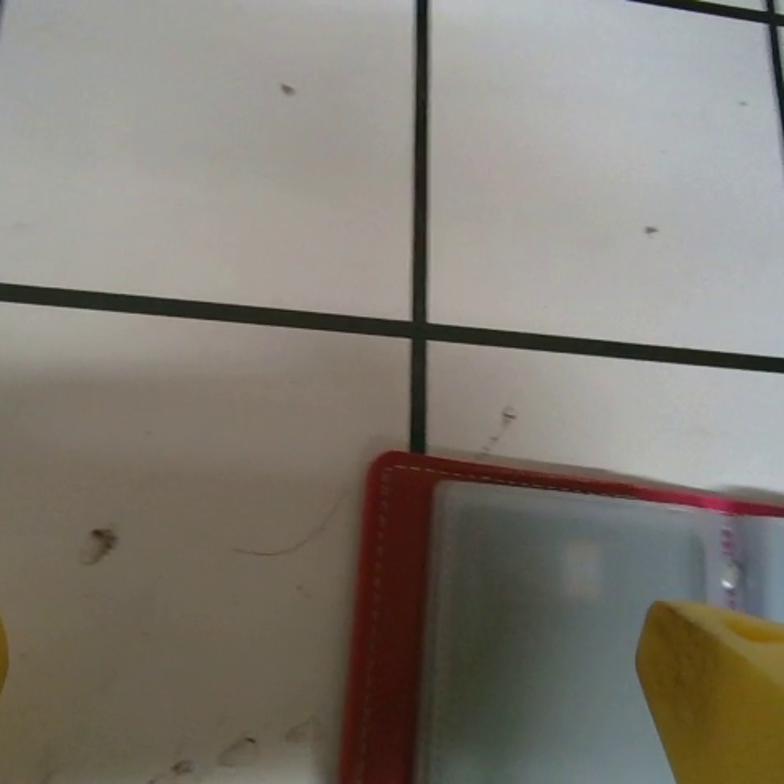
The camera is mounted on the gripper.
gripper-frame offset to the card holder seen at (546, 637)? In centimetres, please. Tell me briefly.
4.6 centimeters right, 2.9 centimeters down and 2.6 centimeters forward from the fingertips.
